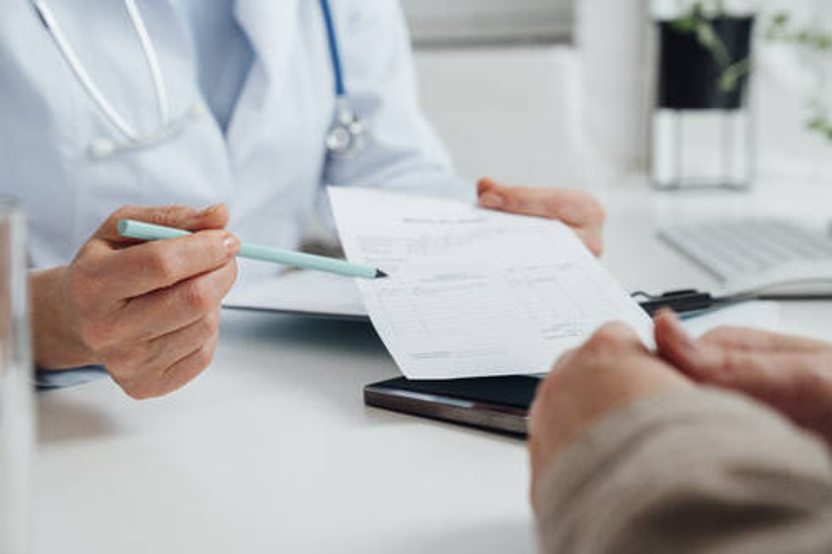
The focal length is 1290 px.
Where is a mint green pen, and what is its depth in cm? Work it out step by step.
Pixel: (257, 250)
Endpoints: (119, 223), (386, 274)
Apparent size = √((386 - 119)² + (274 - 223)²) = 272 px
Real size ≈ 15.6 cm
Distance from the camera = focal length · real size / apparent size = 1290 · 15.6 / 272 = 74.0 cm
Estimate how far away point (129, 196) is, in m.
0.993
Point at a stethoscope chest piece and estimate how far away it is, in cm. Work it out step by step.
Pixel: (345, 132)
Endpoints: (344, 157), (345, 102)
Apparent size = √((345 - 344)² + (157 - 102)²) = 55 px
Real size ≈ 5.0 cm
Distance from the camera = focal length · real size / apparent size = 1290 · 5.0 / 55 = 117.3 cm
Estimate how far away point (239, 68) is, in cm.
109.6
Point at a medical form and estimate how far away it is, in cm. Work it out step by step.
Pixel: (476, 286)
Endpoints: (344, 245), (648, 336)
Apparent size = √((648 - 344)² + (336 - 245)²) = 317 px
Real size ≈ 19.7 cm
Distance from the camera = focal length · real size / apparent size = 1290 · 19.7 / 317 = 80.2 cm
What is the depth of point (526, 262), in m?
0.832
